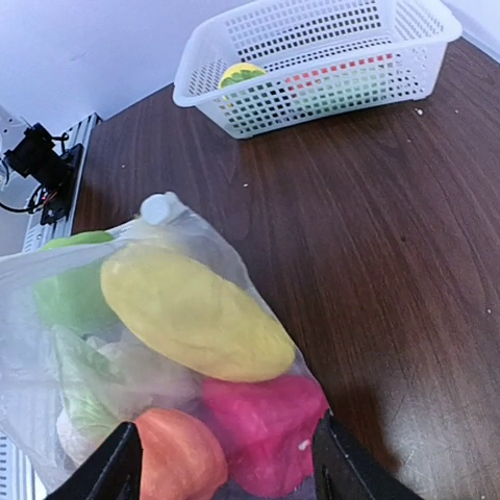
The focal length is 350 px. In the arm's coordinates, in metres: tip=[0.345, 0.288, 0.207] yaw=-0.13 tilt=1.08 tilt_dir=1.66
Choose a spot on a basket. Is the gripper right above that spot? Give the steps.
Basket: pixel (348, 77)
Going straight down, the gripper lands at: (321, 450)
Gap right in the picture: about 0.108 m
Gap up in the picture: about 0.341 m
Picture right, in the arm's axes = (cos(yaw), sin(yaw)) = (cos(-0.13), sin(-0.13)) = (0.992, -0.130)
Picture up, in the arm's axes = (-sin(yaw), cos(yaw)) = (0.130, 0.992)
Move = gap right * picture right + gap up * picture up = 0.108 * (0.992, -0.130) + 0.341 * (0.130, 0.992) = (0.151, 0.324) m
Target = tip + move = (0.345, 0.288) + (0.151, 0.324) = (0.496, 0.612) m
Distance to move = sqrt(0.151^2 + 0.324^2) = 0.357 m
Lined up (within 0.02 m)? 0.357 >= 0.02, so no
